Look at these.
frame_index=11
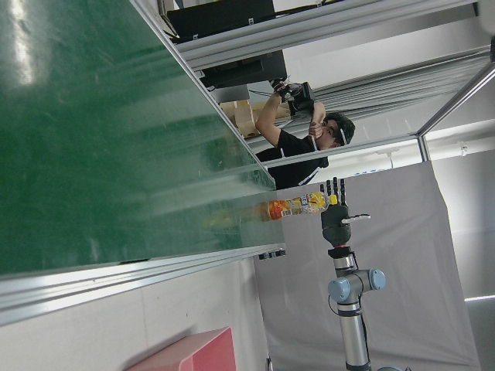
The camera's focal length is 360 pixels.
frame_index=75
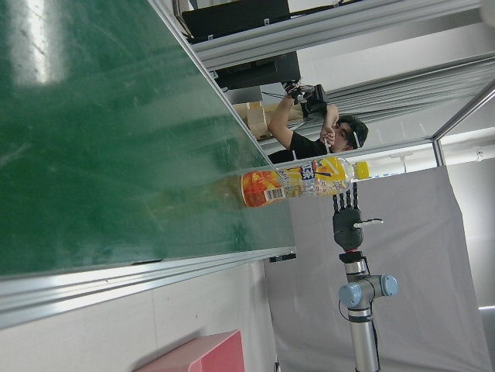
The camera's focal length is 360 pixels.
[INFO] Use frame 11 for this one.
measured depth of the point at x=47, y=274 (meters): 0.17
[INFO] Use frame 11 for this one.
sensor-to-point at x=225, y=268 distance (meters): 1.25
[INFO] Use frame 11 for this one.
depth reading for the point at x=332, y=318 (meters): 1.67
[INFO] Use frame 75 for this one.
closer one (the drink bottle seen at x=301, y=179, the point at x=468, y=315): drink bottle seen at x=301, y=179
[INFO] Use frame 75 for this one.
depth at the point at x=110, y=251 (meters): 0.20
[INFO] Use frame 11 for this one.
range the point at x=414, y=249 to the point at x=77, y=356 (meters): 1.53
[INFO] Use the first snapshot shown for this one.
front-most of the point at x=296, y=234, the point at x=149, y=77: point at x=149, y=77
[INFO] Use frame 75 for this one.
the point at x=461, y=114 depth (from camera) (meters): 1.38
